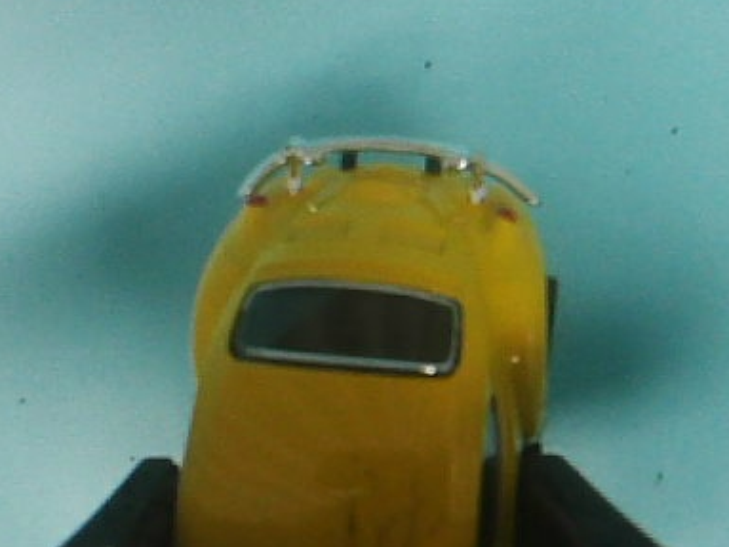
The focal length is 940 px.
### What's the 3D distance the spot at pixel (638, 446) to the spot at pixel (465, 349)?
87 millimeters

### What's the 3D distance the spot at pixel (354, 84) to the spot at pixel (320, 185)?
55 millimeters

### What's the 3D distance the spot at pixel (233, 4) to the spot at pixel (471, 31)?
44 millimeters

